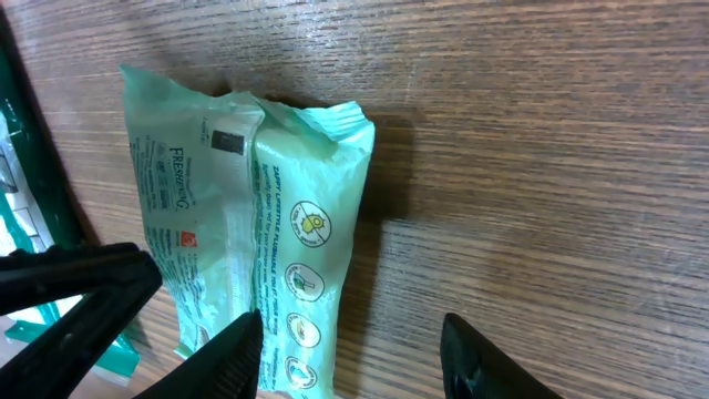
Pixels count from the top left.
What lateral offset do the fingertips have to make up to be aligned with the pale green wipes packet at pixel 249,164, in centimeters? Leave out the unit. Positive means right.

-2.7

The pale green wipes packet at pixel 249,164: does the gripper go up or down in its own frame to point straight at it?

up

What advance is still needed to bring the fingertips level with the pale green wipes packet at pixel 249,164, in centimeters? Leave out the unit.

1.8

